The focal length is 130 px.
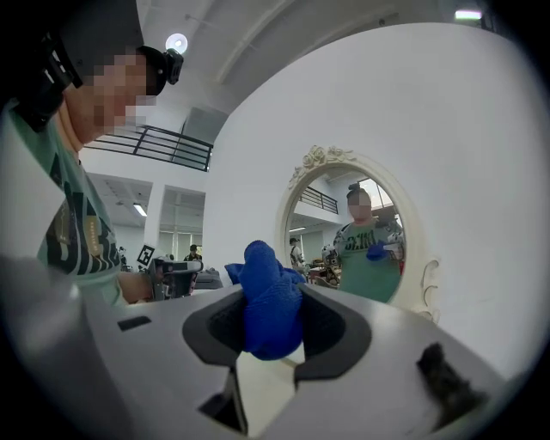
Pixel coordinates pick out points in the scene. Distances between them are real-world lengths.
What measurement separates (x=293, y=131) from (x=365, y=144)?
42.8 centimetres

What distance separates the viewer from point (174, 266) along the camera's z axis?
0.272 meters

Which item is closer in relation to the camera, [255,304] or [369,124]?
[255,304]

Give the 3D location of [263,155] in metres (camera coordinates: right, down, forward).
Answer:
(-0.097, -0.456, 0.853)

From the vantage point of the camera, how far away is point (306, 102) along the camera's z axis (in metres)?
0.594

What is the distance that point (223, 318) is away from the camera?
6.3 cm

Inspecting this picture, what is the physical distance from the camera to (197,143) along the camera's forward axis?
2715 millimetres

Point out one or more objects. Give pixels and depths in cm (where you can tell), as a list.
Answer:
- cloth [268, 296]: 7.8 cm
- mirror [361, 241]

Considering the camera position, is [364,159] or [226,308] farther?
[364,159]

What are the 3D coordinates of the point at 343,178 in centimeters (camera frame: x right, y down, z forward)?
(24.4, -15.4, 43.8)

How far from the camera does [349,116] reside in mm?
412

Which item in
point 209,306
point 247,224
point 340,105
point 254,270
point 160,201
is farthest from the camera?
point 160,201

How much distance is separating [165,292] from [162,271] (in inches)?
2.36

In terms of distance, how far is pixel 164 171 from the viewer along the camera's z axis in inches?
74.60

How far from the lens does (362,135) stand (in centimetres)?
37.2

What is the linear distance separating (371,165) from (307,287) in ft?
1.328

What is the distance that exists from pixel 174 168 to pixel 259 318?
297.4cm

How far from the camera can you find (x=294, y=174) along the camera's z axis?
53.6 centimetres
